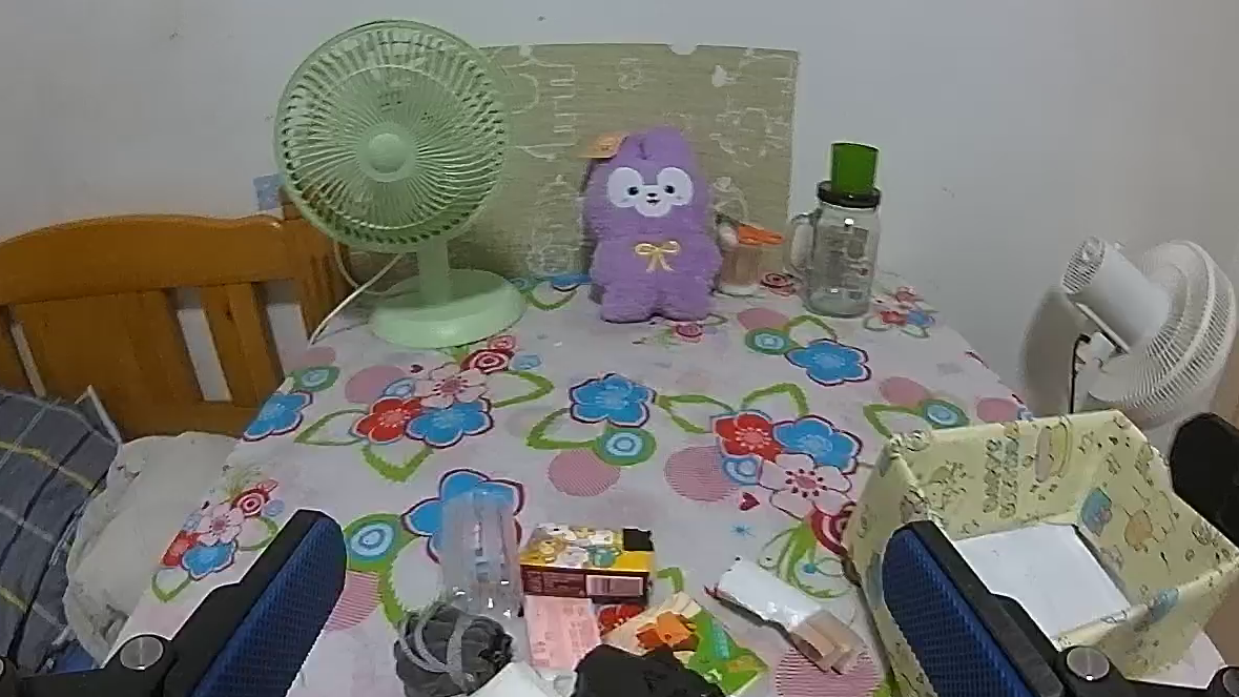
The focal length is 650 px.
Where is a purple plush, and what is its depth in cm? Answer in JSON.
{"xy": [647, 197], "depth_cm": 68.2}
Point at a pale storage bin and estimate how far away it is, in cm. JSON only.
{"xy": [1091, 471], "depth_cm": 34.7}
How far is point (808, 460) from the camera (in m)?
0.47
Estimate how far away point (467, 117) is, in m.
0.52
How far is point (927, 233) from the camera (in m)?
0.81
